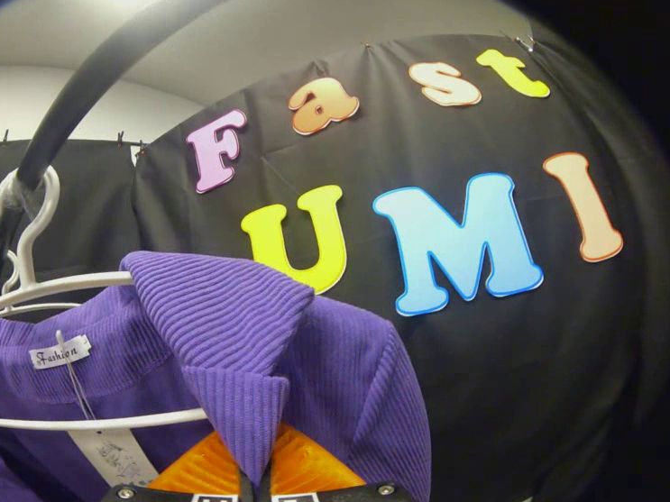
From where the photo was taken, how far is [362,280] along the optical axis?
692mm

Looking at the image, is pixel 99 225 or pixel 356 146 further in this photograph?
pixel 99 225

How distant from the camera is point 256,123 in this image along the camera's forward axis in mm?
894

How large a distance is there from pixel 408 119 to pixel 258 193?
20.70 inches

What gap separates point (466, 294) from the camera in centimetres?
60.0

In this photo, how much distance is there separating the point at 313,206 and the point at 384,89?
1.564ft

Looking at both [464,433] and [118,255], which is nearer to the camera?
[464,433]

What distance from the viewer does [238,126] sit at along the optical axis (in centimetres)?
92.1

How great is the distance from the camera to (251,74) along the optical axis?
90.73 inches

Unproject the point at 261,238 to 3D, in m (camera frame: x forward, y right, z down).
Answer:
(0.840, -0.217, -0.044)

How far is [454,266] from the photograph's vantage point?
24.16 inches

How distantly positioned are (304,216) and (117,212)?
102.9 cm

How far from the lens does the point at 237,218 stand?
2.956ft

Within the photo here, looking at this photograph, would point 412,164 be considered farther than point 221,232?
No

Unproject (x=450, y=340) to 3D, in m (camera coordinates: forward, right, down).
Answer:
(0.596, 0.274, 0.212)

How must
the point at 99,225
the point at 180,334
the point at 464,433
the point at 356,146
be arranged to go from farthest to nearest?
1. the point at 99,225
2. the point at 356,146
3. the point at 464,433
4. the point at 180,334

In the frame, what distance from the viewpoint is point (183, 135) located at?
41.03 inches

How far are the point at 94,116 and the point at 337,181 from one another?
177.3 centimetres

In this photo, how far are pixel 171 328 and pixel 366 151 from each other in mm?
739

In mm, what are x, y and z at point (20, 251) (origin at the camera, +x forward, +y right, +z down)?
(90, -173, -9)

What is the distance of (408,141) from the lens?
69.8 cm

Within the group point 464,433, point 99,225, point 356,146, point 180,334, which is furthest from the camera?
point 99,225

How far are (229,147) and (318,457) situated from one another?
1.06m
